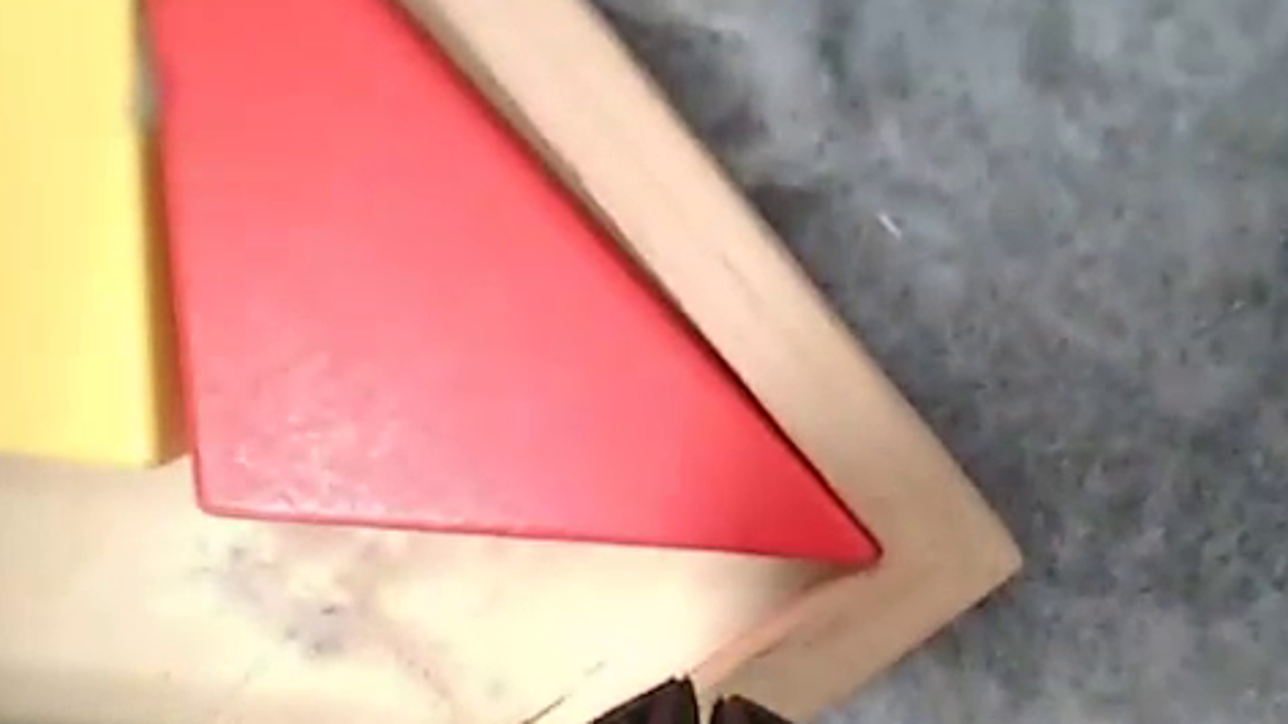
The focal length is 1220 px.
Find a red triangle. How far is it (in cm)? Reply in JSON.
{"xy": [417, 344], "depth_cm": 11.8}
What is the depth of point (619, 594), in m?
0.135
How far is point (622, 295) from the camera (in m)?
0.116
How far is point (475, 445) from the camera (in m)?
0.121
